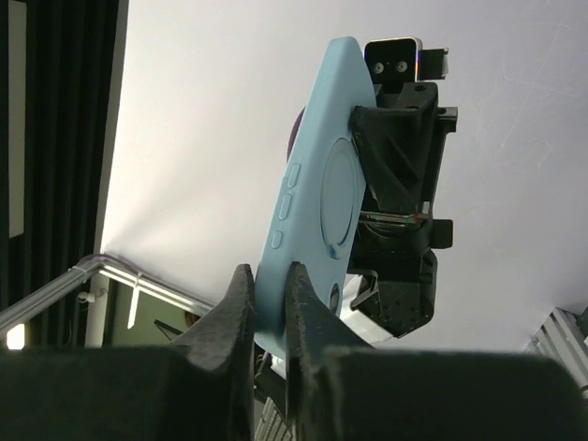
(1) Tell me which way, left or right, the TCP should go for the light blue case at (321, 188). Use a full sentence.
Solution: To grasp the light blue case, the jaws have to slide right.
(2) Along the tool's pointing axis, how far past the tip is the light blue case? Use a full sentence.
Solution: Along the gripper's pointing direction, the light blue case lies ahead of the fingertips by 1.5 inches.
